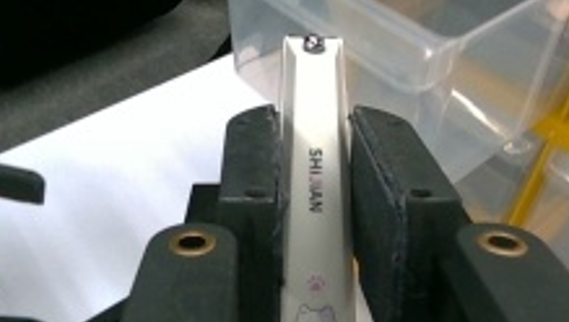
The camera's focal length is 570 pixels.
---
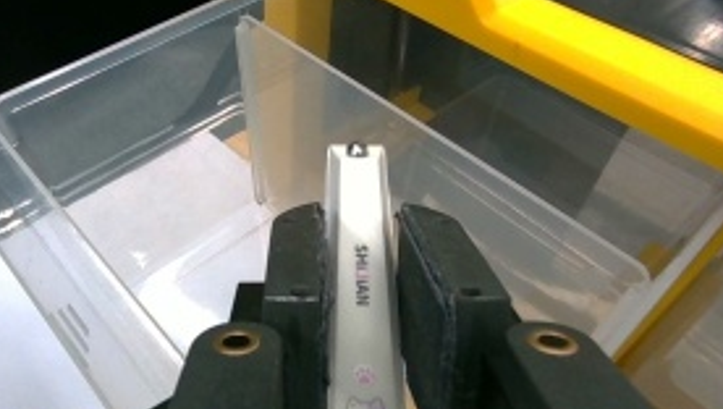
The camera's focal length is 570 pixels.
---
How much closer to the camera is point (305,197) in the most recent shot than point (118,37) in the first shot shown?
150.5cm
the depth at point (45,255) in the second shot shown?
9.7cm
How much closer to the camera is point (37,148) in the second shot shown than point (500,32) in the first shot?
4.4cm
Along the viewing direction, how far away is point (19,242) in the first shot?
45.7cm
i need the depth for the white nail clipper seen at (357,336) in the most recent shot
8.5cm
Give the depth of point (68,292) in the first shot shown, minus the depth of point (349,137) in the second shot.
28.4cm
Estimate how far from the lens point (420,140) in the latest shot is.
12.4cm
